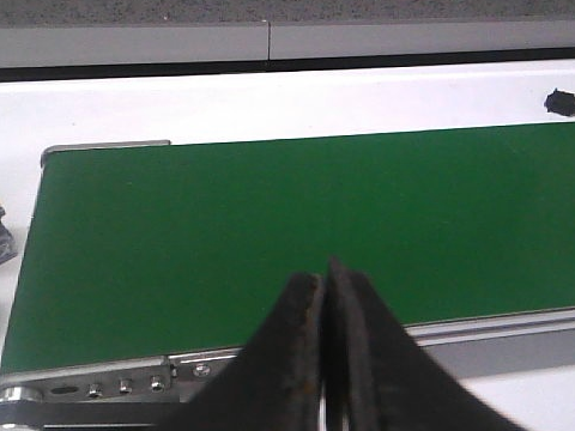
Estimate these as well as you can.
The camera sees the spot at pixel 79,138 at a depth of 48.9 centimetres.
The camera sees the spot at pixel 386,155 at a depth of 39.1 centimetres.
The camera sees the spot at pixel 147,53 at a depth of 53.6 centimetres.
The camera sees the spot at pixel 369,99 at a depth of 53.5 centimetres.
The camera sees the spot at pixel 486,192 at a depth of 37.1 centimetres.
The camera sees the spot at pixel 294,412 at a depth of 7.0 centimetres.
